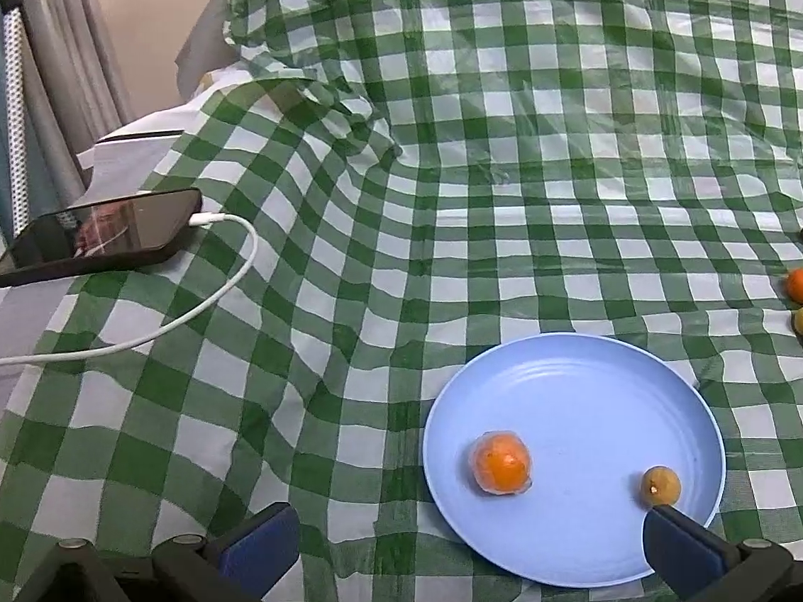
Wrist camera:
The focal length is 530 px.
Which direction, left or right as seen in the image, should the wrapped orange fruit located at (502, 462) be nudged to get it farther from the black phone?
Right
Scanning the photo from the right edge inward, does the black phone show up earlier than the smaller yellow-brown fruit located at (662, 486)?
No
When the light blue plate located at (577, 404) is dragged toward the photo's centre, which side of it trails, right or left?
Right
